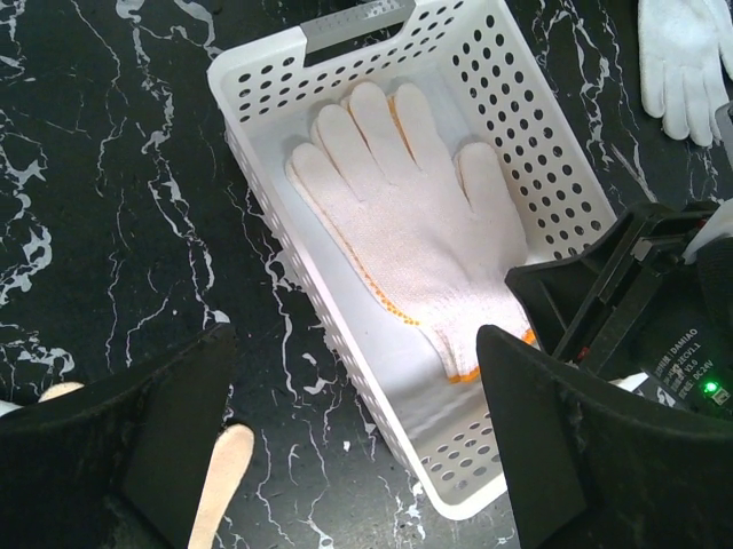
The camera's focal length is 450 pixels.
**Given the point at (56,515) and the point at (411,153), return the one farther from the camera.**
The point at (411,153).

**What's the depth of the point at (186,279) in this frame?**
30.7 centimetres.

**depth from camera for the point at (498,66)**
32.8 centimetres.

**depth of the point at (241,211)**
32.3 centimetres.

**Work out how far the point at (480,89) is from the camera's viewpoint.**
35.1 centimetres.

**What's the spatial distance between the point at (301,508) and the point at (498,66)?**
34.6 centimetres.

